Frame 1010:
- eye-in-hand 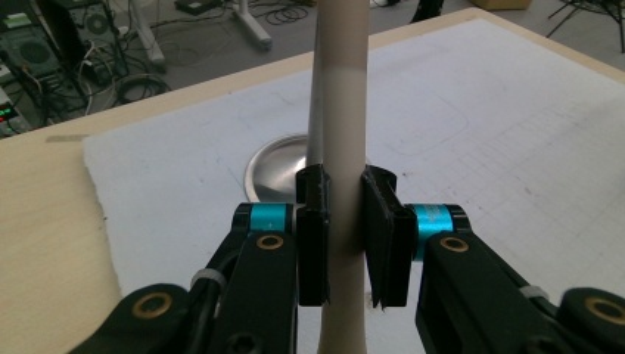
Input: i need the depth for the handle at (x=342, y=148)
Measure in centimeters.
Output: 9.5 cm.
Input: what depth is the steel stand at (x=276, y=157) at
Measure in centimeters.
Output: 37.1 cm.
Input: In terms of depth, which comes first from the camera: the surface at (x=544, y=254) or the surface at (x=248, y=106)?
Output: The surface at (x=544, y=254).
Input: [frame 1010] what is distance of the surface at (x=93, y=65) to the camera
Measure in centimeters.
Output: 139.5 cm.
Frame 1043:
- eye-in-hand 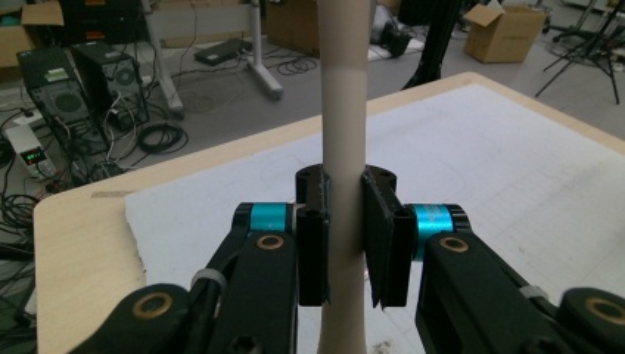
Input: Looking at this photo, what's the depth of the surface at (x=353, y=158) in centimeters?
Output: 9.6 cm.
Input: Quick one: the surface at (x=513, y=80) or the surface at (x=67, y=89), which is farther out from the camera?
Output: The surface at (x=513, y=80).
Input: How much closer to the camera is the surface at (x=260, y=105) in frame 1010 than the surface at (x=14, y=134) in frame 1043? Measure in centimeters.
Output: 84.4 cm.
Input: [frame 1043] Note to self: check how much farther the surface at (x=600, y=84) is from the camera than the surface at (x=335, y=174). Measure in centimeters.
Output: 234.8 cm.
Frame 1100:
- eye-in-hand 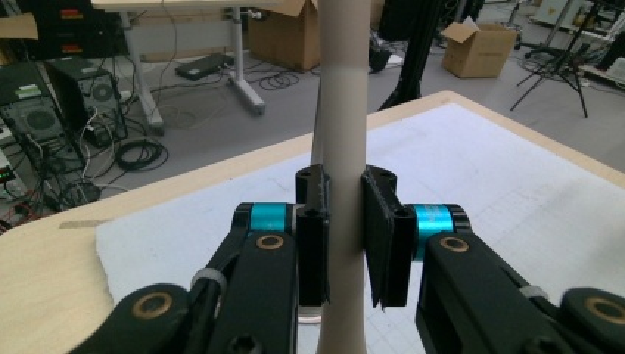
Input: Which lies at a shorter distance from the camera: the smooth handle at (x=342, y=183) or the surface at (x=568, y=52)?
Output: The smooth handle at (x=342, y=183).
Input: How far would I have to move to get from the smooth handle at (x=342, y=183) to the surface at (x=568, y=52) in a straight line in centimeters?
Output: 335.3 cm.
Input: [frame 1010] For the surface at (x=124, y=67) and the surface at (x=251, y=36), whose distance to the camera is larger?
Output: The surface at (x=251, y=36).
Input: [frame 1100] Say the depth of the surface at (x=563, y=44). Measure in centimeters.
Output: 344.5 cm.
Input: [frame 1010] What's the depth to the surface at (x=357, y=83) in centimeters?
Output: 9.0 cm.
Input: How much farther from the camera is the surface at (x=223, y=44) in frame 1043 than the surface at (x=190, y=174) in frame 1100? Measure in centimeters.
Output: 188.1 cm.
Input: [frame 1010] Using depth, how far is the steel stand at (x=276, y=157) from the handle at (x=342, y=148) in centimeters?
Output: 28.0 cm.
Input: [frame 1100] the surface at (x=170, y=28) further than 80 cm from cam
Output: Yes.
